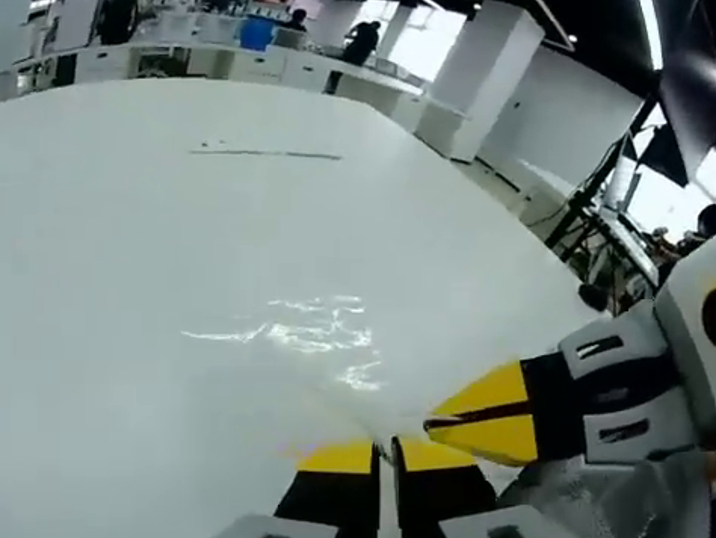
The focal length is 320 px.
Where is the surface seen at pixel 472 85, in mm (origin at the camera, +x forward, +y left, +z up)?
(3417, -1384, 2362)

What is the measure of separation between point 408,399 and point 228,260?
22.2 cm

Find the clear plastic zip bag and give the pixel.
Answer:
(292,337)

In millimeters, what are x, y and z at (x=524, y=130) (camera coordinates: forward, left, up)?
(3885, -2352, 2049)

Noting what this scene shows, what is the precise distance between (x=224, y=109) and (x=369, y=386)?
2.372 feet

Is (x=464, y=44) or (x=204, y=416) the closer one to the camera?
(x=204, y=416)

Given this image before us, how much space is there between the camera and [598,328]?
0.407 ft

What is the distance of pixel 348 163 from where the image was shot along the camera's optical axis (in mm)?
622

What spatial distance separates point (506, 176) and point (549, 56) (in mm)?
2116

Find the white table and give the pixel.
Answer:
(101, 227)

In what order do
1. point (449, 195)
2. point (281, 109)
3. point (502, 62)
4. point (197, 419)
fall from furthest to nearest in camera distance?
1. point (502, 62)
2. point (281, 109)
3. point (449, 195)
4. point (197, 419)

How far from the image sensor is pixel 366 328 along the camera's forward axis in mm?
309

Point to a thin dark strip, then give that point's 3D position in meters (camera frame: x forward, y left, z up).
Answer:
[268, 153], at (0.545, 0.166, 0.211)

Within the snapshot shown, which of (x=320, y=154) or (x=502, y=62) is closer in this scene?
(x=320, y=154)

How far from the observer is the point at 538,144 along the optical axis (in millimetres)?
3766

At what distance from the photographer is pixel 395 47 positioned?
4.579 meters

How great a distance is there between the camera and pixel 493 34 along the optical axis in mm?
3029

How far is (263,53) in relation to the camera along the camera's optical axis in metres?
1.776

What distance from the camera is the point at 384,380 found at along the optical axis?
26.9cm

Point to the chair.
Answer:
(617, 505)

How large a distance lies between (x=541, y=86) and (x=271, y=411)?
16.834 ft
